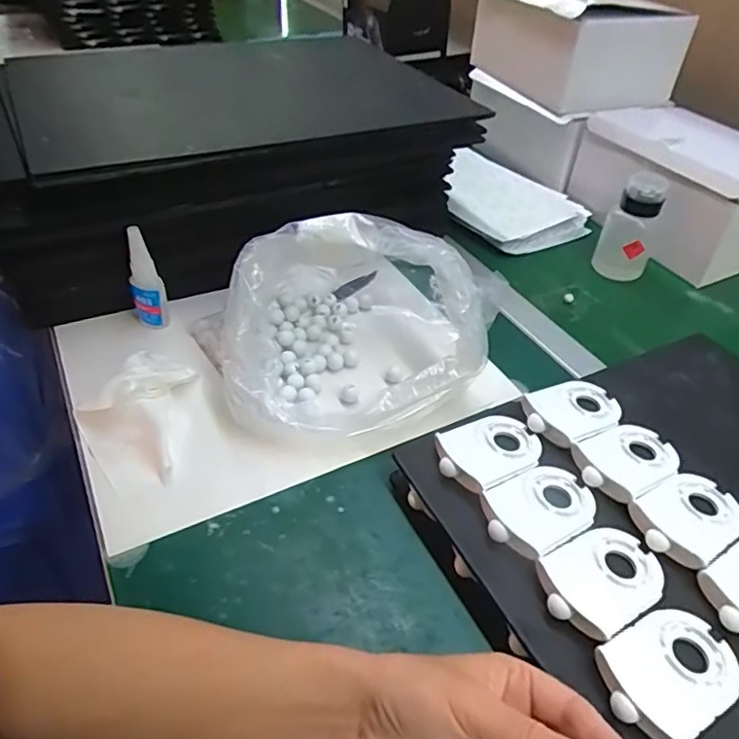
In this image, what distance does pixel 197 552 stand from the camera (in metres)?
0.415

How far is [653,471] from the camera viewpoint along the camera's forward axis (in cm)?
44.8

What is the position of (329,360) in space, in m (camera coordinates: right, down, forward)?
(-0.039, -0.009, 0.568)

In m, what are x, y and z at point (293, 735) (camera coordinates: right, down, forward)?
(-0.039, 0.188, 0.298)

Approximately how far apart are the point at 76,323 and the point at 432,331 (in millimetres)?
365

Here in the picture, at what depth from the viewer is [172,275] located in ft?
1.987

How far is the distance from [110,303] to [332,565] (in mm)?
359

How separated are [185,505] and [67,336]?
9.99 inches

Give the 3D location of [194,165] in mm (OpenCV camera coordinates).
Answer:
(-163, -190, 541)

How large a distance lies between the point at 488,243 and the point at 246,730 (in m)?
0.619

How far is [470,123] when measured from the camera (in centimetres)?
65.8

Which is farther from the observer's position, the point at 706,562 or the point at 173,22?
the point at 173,22

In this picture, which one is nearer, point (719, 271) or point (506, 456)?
point (506, 456)

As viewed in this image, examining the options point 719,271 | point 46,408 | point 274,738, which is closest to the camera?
point 274,738

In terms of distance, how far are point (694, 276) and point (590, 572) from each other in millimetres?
473

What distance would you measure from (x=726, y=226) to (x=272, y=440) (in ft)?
1.830

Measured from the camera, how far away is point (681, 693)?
1.076 feet

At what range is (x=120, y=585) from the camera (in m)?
0.396

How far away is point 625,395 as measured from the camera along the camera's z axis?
522 mm

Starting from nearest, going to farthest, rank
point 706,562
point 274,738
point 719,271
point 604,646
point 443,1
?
1. point 274,738
2. point 604,646
3. point 706,562
4. point 719,271
5. point 443,1

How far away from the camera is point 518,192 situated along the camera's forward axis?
850mm

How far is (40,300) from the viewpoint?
0.555m

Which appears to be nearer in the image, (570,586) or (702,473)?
(570,586)
